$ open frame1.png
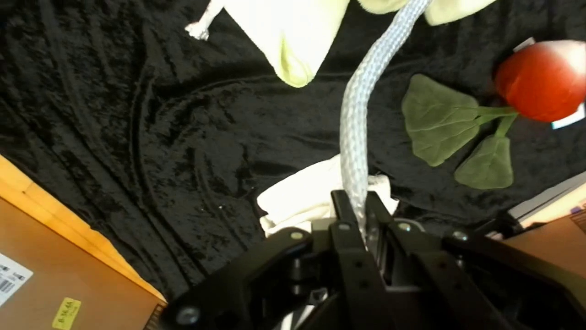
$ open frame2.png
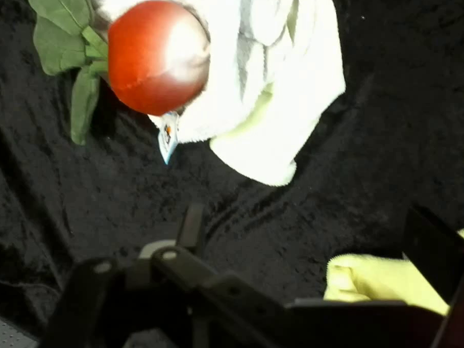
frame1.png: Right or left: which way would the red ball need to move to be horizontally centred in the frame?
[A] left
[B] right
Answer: A
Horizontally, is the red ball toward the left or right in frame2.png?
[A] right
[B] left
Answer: B
